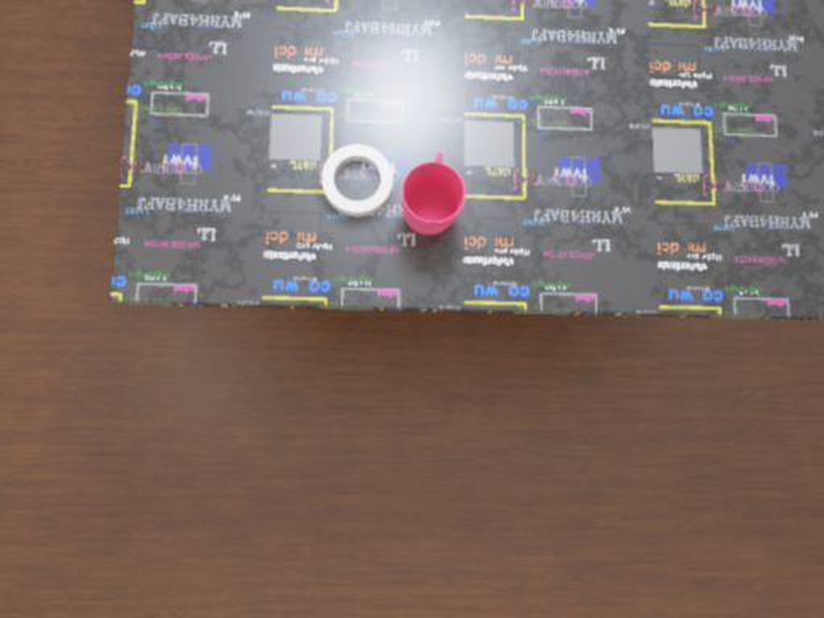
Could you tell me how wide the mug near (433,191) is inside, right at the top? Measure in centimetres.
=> 9.0 cm.
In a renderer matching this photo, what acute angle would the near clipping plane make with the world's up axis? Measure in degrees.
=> 80°.
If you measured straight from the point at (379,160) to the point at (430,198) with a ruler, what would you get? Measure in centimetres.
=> 10.1 cm.
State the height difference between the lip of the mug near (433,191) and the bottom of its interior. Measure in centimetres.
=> 8.9 cm.
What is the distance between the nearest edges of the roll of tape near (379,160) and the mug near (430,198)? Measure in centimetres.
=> 2.3 cm.
